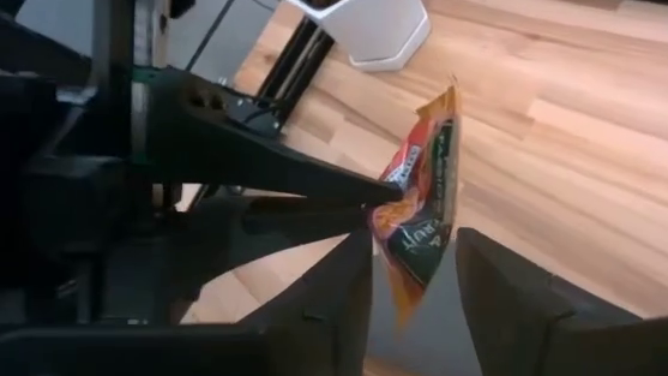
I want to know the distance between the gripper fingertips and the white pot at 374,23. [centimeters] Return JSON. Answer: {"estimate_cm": 39}
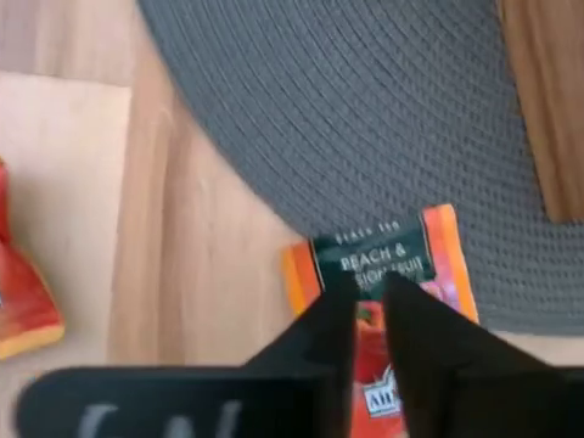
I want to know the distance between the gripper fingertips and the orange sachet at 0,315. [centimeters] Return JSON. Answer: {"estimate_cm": 11}
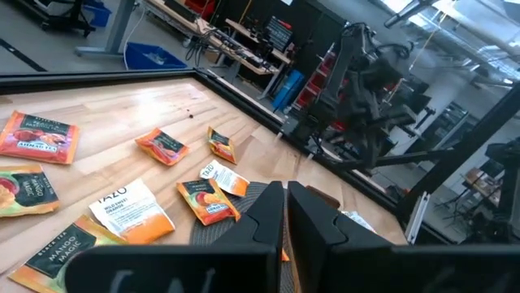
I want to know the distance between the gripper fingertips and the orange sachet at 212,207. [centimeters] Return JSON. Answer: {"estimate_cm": 25}
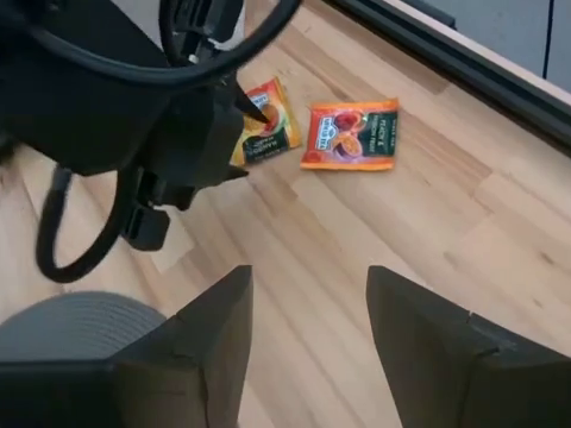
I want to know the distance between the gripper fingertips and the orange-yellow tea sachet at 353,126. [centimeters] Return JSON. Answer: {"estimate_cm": 24}
